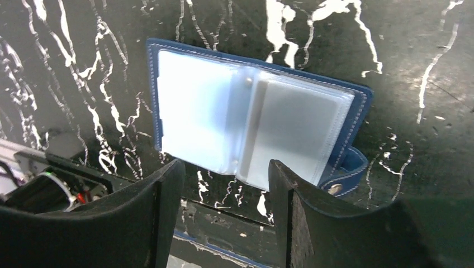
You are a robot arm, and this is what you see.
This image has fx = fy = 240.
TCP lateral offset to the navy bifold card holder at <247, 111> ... Right: 16 mm.
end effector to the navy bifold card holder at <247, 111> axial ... 42 mm.
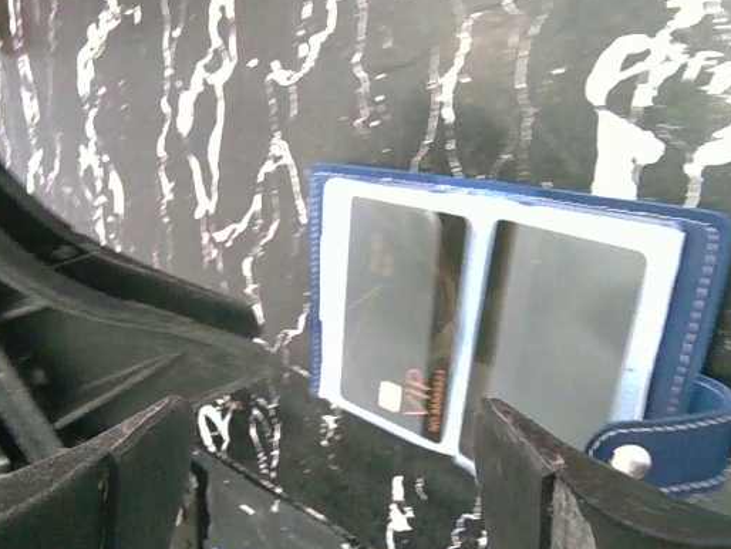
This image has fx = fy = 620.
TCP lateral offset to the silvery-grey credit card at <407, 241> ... Right: 26 mm.
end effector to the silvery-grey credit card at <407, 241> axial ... 87 mm.
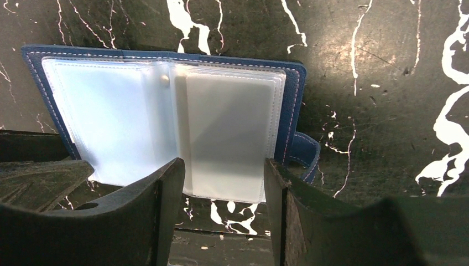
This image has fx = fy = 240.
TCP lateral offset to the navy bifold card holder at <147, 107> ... Left: 43 mm.
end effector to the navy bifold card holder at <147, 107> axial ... 20 mm.
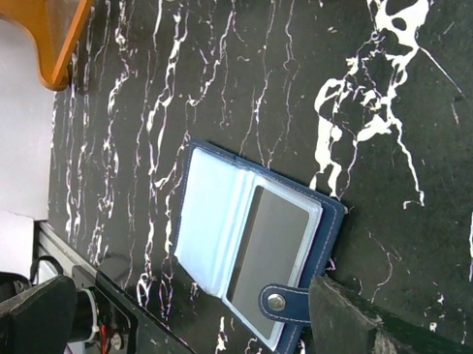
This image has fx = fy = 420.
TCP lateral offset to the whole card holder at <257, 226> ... Right: 39 mm.
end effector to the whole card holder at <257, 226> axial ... 96 mm.
